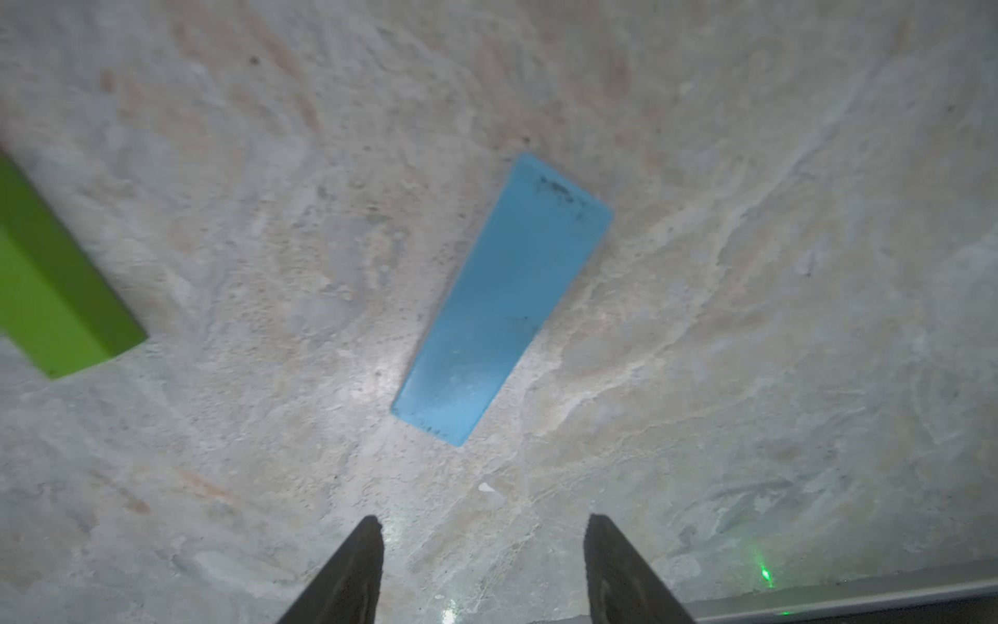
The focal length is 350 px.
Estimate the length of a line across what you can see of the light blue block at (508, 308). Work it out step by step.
True size ≈ 2.8 cm
Edges: (456, 281), (540, 325)
Size in pixels = √((540 - 456)² + (325 - 281)²) = 95 px
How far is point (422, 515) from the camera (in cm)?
16.7
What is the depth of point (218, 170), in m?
0.11
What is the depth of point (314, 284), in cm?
11.9
